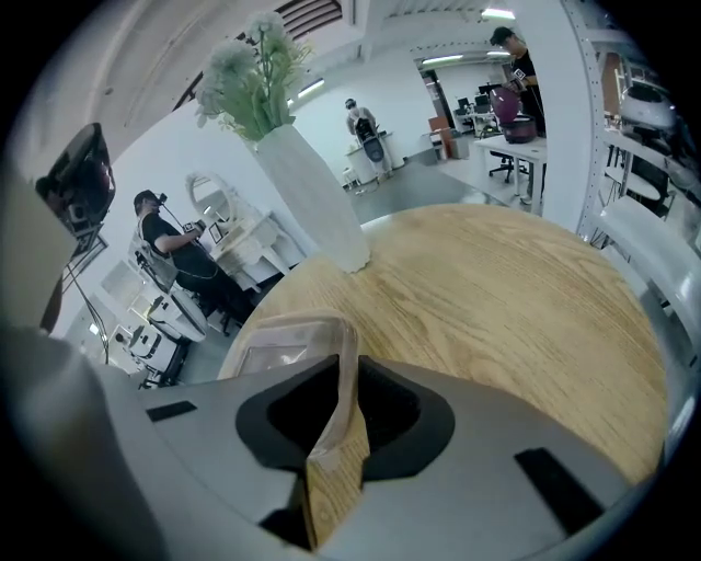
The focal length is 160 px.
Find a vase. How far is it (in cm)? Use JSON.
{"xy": [311, 197], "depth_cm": 17.6}
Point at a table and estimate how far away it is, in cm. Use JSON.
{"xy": [494, 295], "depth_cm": 12.9}
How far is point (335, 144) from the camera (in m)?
3.081
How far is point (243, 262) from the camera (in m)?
1.315
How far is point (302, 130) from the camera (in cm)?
283.6
